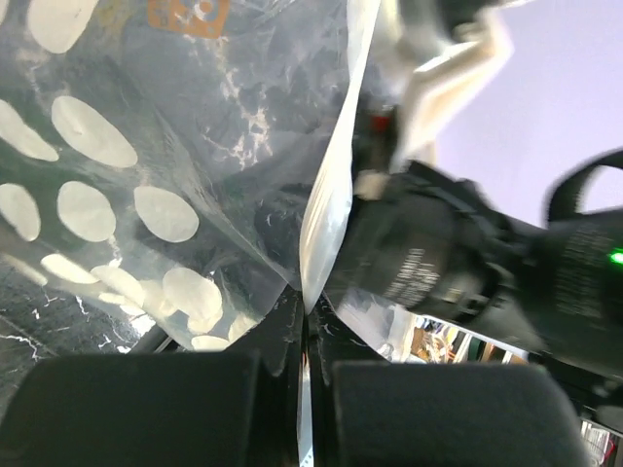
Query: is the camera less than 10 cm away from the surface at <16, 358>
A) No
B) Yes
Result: A) No
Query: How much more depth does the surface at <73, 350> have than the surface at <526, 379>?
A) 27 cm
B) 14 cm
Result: A) 27 cm
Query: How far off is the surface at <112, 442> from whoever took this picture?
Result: 3 cm.
